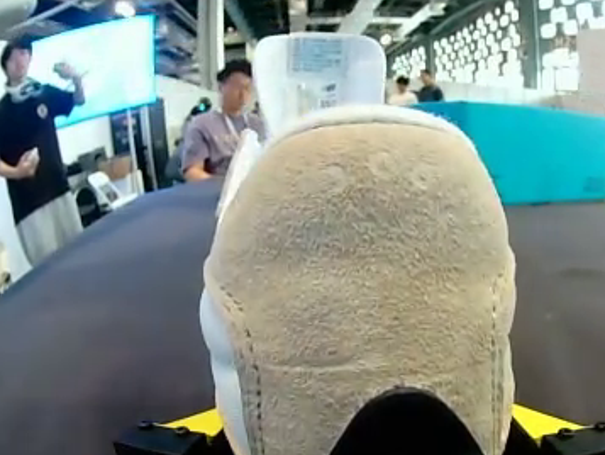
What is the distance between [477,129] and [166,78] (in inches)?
232.43

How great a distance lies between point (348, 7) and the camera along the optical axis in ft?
22.045

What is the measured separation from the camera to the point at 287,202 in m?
0.065

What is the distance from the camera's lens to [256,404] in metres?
0.065

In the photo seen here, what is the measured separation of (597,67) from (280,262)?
604.2 centimetres

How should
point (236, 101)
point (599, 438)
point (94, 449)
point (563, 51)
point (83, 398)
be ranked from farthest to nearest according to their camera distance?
point (563, 51) > point (236, 101) > point (83, 398) > point (94, 449) > point (599, 438)

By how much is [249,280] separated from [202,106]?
4.677 meters

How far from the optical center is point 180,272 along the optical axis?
33.1 centimetres

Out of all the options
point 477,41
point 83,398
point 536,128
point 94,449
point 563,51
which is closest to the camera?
point 94,449

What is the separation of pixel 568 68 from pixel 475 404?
6376mm

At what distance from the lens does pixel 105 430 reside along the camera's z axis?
0.141 m

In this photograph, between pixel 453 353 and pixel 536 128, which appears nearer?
pixel 453 353

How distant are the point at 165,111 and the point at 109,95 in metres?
3.200

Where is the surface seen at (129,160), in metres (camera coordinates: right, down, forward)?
(-2.097, -0.843, 3.894)

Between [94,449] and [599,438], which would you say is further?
[94,449]

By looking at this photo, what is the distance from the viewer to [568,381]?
0.407ft

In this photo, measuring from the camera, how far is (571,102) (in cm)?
415.4

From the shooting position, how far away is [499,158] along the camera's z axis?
15.69 inches

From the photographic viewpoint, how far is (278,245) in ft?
0.218

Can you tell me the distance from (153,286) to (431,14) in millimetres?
8043

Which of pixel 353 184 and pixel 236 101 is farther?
pixel 236 101

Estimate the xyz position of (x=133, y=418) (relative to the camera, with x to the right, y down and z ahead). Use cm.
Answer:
(-9.2, 9.1, 15.0)

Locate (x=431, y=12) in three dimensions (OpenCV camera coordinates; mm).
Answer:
(2411, -4663, 6240)
